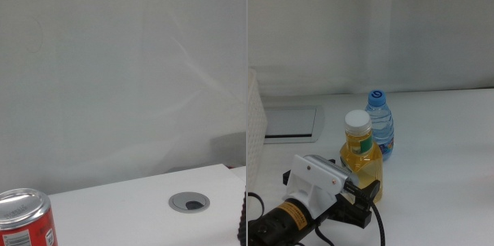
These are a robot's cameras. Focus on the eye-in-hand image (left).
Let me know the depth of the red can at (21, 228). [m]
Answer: 0.26 m from the camera.
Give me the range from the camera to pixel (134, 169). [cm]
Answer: Estimated at 67 cm.
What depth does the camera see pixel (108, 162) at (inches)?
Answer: Pixel (108, 162) sits about 26 in away.
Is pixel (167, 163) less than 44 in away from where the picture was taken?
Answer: yes
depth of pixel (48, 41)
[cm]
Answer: About 56 cm from the camera.
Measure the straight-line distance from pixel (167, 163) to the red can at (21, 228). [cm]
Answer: Estimated: 46 cm.
